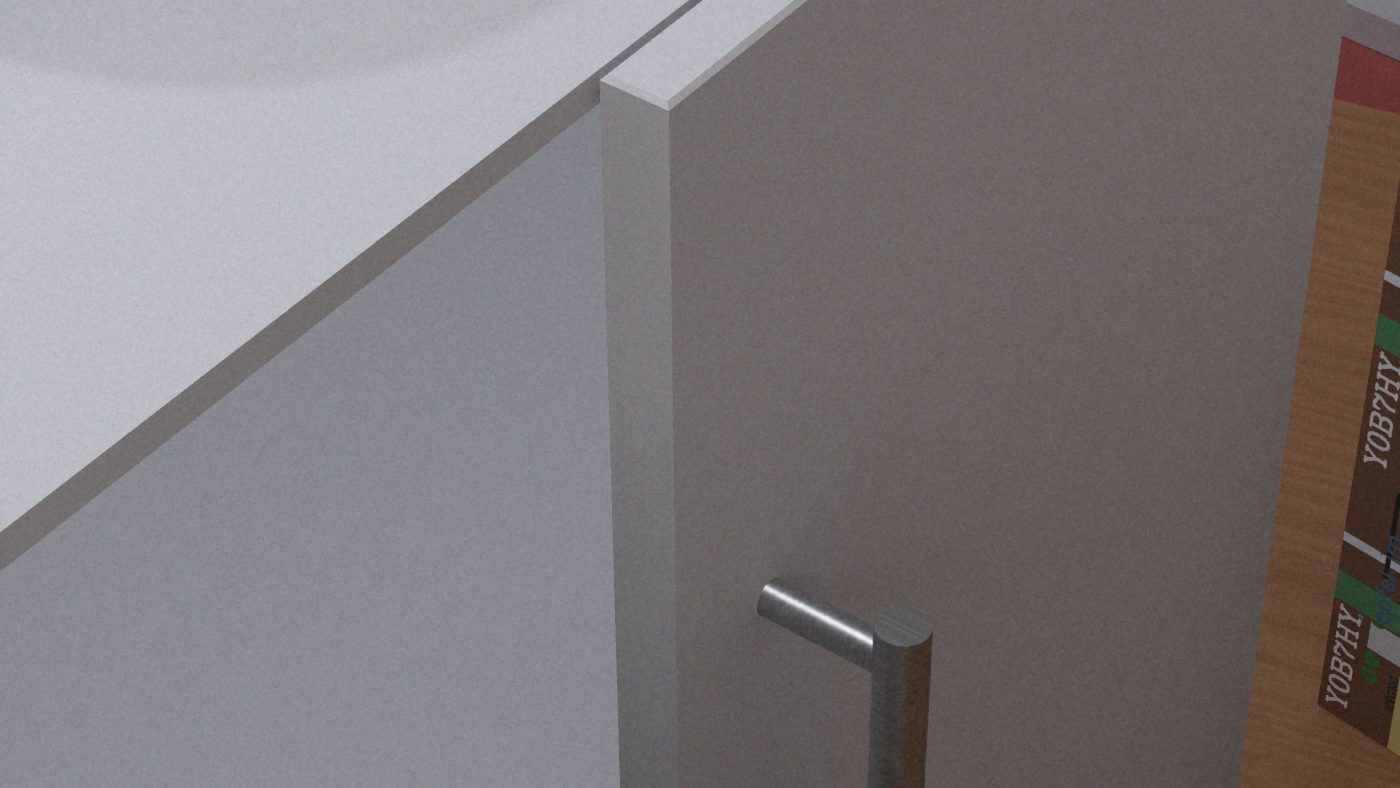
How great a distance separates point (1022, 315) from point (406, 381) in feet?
0.515

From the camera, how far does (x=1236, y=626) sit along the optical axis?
0.906 m

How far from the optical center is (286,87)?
56.9 cm

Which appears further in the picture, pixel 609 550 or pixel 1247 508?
pixel 1247 508

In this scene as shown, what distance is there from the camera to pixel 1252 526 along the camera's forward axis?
0.885 metres

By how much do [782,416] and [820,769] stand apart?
0.107 metres

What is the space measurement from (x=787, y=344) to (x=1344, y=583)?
36.4cm

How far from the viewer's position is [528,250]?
2.740ft

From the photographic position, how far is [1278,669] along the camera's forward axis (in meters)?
1.000

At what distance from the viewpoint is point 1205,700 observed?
910 millimetres

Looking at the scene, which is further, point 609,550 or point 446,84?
point 609,550

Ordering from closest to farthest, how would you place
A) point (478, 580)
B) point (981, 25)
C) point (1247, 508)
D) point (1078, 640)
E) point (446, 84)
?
1. point (446, 84)
2. point (981, 25)
3. point (478, 580)
4. point (1078, 640)
5. point (1247, 508)

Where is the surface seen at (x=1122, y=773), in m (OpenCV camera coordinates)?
(0.104, 0.094, 0.879)

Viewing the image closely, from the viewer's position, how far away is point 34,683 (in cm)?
72.9

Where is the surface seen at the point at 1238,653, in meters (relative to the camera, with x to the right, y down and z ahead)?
(0.139, 0.067, 0.916)

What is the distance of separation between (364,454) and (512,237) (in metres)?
0.082

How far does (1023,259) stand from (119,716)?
0.671ft

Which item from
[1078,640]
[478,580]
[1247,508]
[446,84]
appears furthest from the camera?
[1247,508]

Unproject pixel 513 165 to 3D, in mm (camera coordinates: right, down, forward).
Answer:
(-29, -36, 563)

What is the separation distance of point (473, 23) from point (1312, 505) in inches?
20.69

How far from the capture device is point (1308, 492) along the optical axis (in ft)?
3.463

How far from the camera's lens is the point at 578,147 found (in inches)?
34.06
